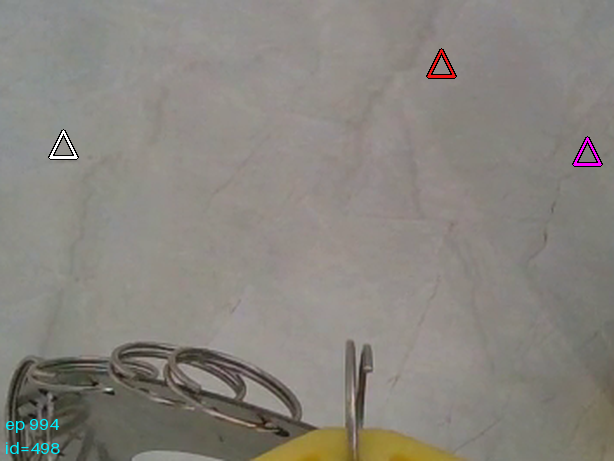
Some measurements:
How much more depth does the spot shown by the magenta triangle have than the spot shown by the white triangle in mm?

60 millimeters.

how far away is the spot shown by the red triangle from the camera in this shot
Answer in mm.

436 millimeters.

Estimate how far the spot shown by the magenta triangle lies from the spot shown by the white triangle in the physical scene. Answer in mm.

304 millimeters.

